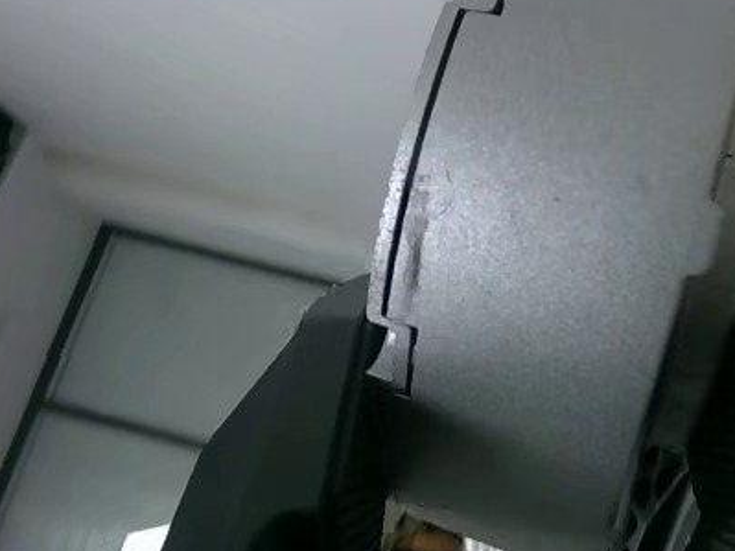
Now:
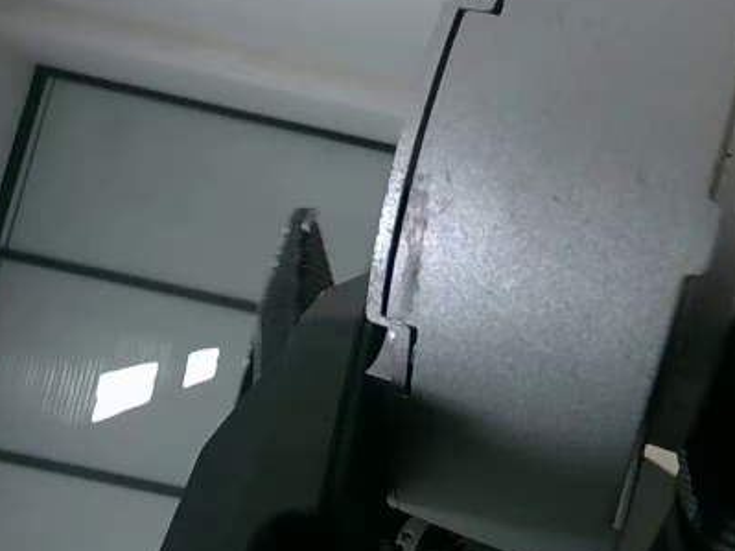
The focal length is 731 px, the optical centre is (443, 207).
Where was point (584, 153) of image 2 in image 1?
moved
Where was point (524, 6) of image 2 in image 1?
moved
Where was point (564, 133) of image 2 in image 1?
moved
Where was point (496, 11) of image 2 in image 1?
on the gripper
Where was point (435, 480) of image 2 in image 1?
on the gripper
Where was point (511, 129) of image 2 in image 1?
moved
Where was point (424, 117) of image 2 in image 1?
on the gripper
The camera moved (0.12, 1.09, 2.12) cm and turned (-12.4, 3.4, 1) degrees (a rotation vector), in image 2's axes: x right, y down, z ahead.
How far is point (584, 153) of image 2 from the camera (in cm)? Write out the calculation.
Same point in image 1: it moved, so can't triangulate
Depth by eye ≈ 6.5 cm
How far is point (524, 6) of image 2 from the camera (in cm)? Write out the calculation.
Same point in image 1: it moved, so can't triangulate
Depth by eye ≈ 7.0 cm
